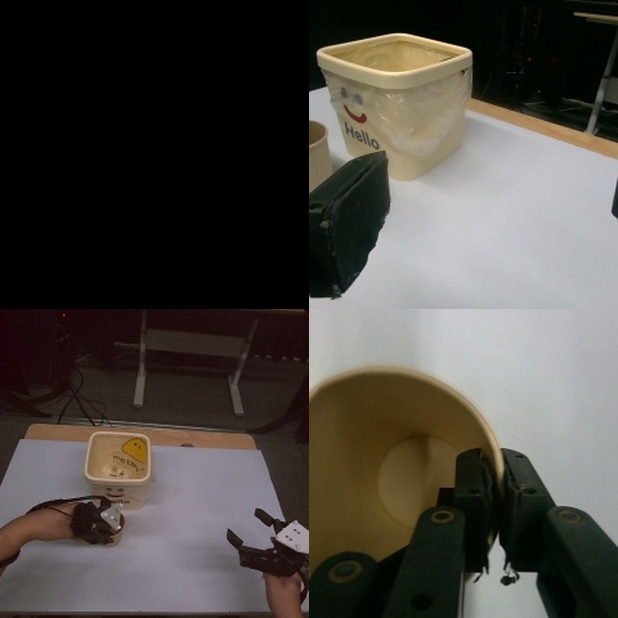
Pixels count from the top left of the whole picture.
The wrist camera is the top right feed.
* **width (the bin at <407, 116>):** 0.180 m
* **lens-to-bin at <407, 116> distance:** 0.321 m
